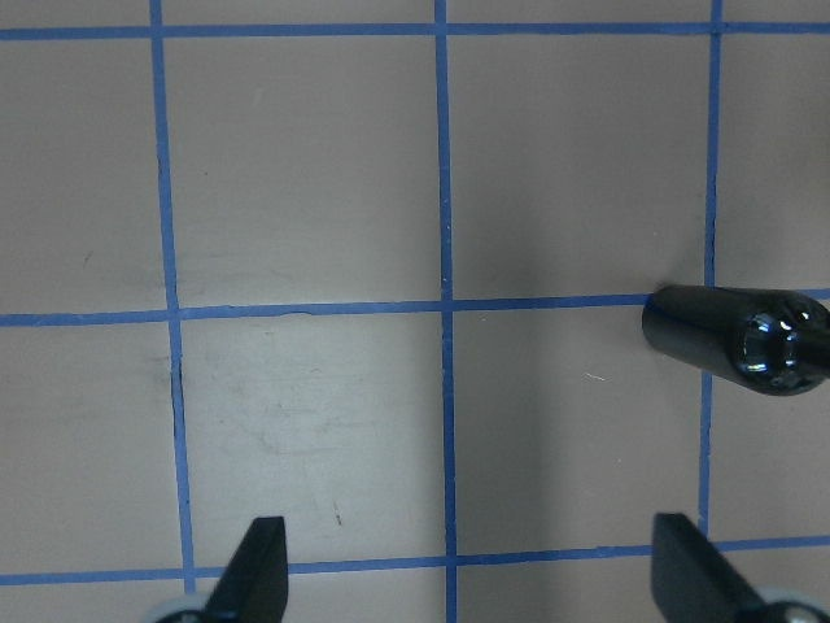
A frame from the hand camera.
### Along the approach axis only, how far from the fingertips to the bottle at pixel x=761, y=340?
Approximately 9.2 inches.

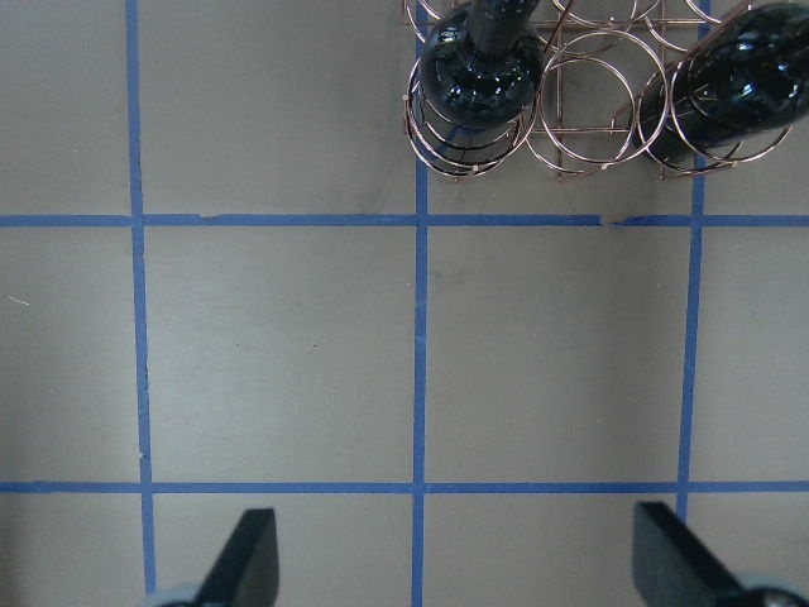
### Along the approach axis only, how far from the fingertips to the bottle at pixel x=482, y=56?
Approximately 6.7 inches.

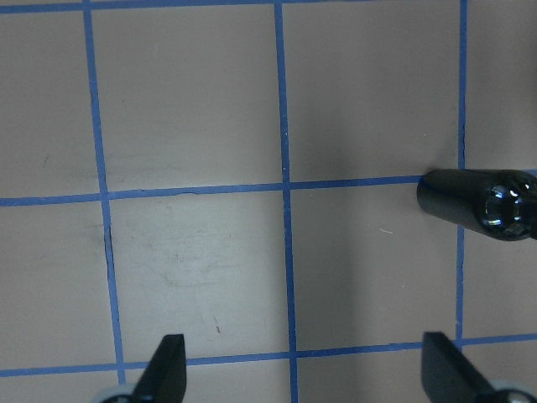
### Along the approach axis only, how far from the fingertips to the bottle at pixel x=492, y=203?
Approximately 8.7 inches.

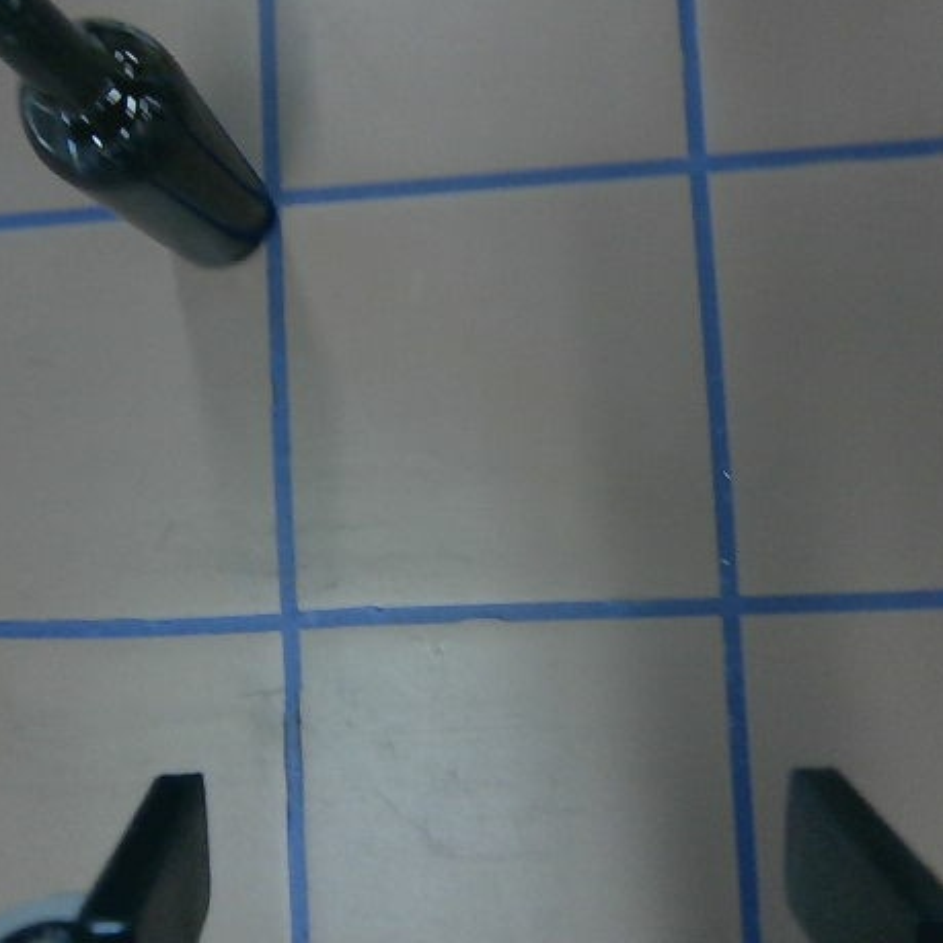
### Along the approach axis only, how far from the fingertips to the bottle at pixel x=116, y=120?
Approximately 9.0 inches.

